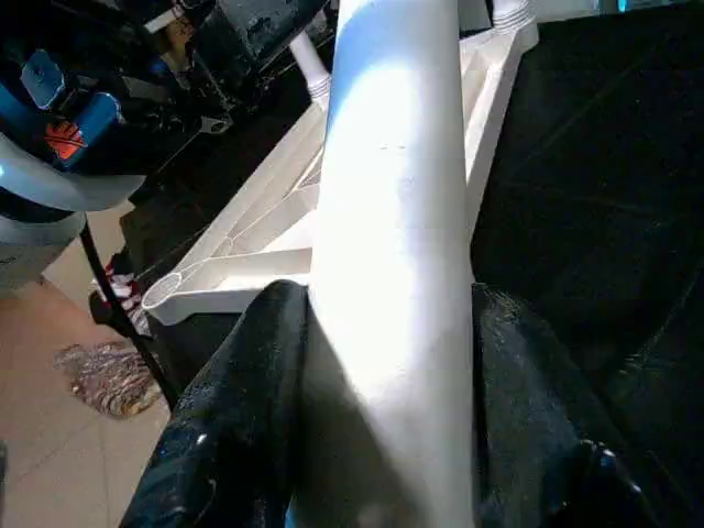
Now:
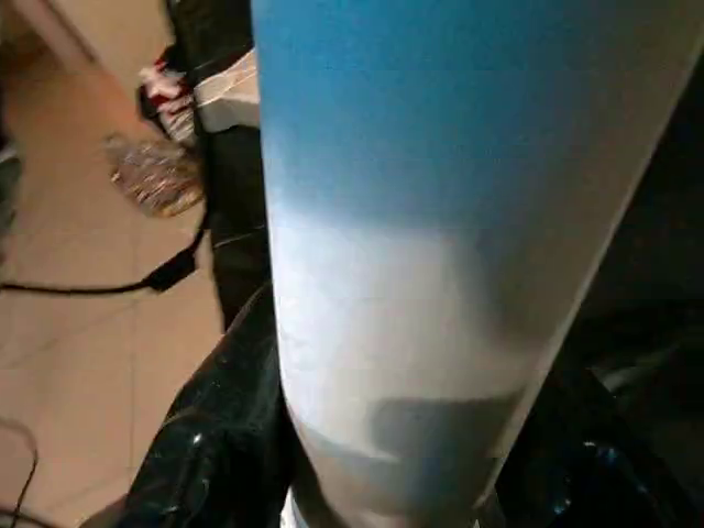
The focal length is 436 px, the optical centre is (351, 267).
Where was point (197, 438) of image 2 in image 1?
on the gripper
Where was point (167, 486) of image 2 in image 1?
on the gripper
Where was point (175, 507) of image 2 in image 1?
on the gripper
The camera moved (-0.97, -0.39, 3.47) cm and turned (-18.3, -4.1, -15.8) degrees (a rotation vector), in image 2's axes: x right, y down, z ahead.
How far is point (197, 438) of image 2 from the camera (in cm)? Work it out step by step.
Same point in image 1: it moves with the camera, so can't triangulate
Depth ≈ 6.0 cm
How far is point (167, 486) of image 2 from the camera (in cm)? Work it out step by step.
Same point in image 1: it moves with the camera, so can't triangulate
Depth ≈ 5.5 cm
